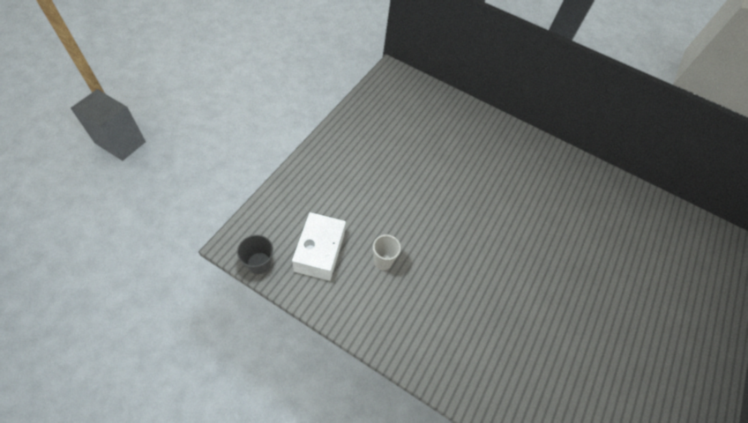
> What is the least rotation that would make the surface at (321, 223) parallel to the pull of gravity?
90°
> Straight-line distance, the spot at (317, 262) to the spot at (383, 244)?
7.1 inches
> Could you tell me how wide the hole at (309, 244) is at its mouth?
1.2 inches
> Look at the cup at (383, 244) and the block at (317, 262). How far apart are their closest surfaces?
3.5 inches
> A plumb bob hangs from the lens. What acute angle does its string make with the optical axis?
31°
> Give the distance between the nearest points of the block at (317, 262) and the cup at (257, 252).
2.0 inches
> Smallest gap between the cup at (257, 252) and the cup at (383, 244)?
9.7 inches
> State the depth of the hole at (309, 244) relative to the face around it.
1.5 inches
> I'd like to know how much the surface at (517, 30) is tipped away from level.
90°
